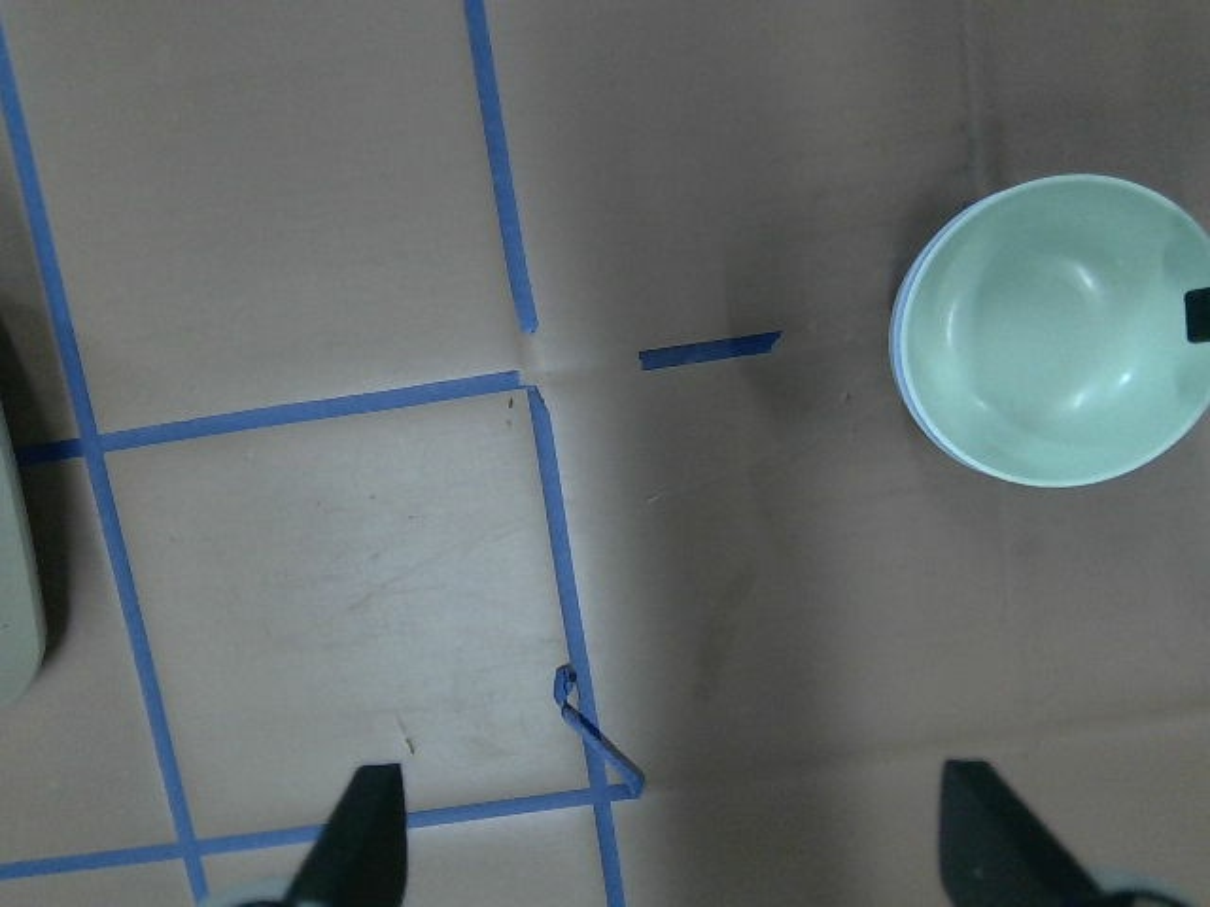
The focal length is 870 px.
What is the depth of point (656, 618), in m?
0.48
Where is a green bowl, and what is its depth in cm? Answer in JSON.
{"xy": [1048, 363], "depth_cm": 44.6}
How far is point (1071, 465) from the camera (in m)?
0.41
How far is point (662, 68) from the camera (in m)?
0.43
